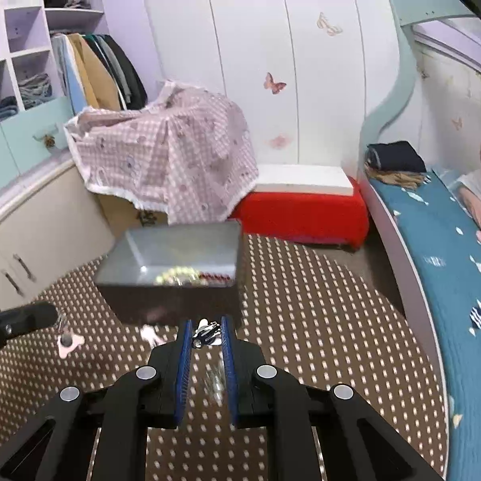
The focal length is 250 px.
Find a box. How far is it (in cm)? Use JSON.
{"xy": [207, 248], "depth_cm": 29.6}
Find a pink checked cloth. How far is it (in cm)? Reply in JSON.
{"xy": [180, 156], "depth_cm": 73.1}
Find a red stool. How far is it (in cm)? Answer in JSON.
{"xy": [298, 217], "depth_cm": 119.3}
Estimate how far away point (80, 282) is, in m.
0.347
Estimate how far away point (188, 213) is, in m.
0.797
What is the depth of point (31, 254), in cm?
70.8
